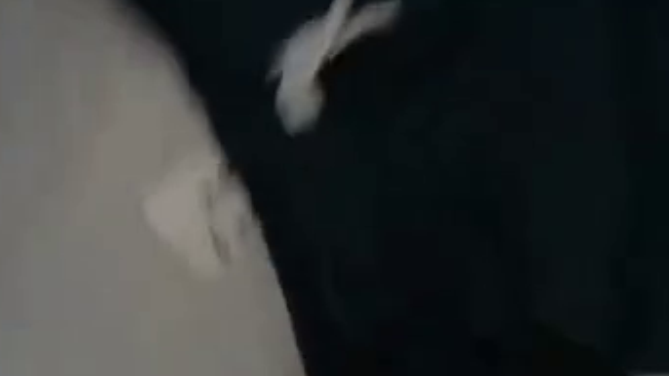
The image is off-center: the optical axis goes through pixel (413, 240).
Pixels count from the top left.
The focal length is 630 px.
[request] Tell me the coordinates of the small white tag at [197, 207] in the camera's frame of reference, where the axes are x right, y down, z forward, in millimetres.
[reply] [-74, -11, 218]
